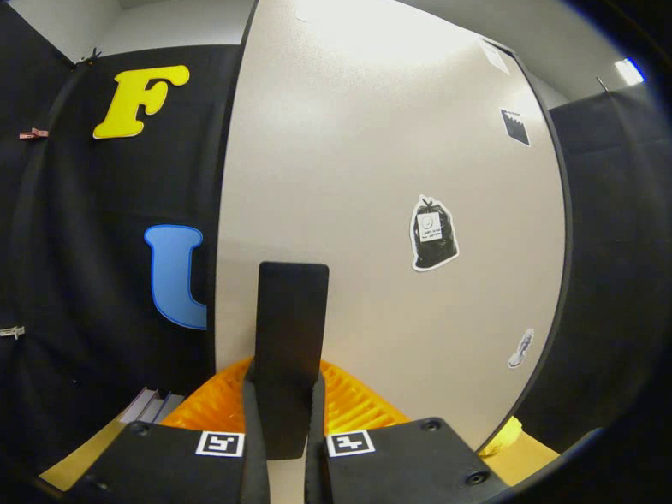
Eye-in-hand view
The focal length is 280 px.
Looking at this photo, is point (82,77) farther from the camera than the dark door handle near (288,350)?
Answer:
Yes
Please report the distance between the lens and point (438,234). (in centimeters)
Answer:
I'd say 17.0 centimetres.
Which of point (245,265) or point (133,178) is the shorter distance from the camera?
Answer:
Point (245,265) sits closer.
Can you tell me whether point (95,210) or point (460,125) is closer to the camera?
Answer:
That would be point (460,125).
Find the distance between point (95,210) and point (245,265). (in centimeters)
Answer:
roughly 68.7 centimetres
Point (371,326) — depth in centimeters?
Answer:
I'd estimate 15.8 centimetres.
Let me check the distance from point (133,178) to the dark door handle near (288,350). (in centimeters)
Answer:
Best guess: 69.5 centimetres.
